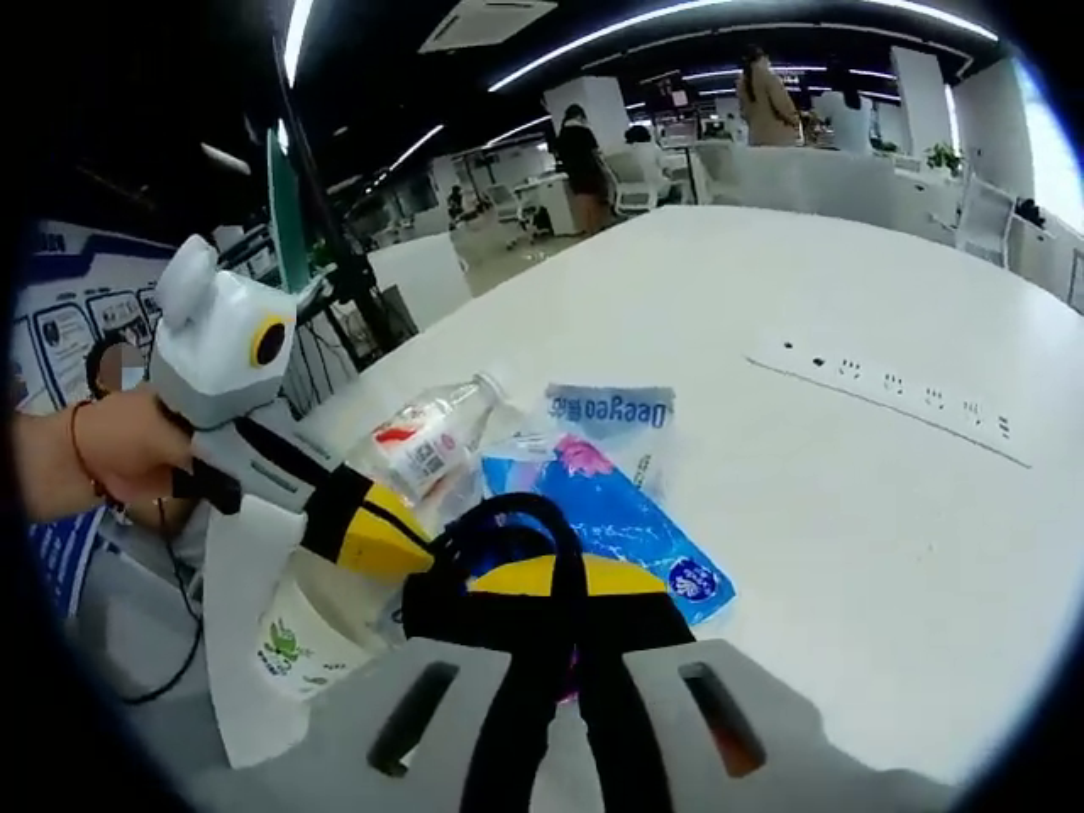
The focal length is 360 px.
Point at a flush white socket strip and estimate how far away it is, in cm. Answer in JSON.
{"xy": [849, 373], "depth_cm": 21.8}
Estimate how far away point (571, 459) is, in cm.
19.9
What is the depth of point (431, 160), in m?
4.36
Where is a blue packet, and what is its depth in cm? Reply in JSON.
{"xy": [615, 517], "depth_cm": 16.8}
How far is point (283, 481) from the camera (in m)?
0.12
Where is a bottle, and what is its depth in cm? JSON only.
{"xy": [431, 436], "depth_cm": 23.2}
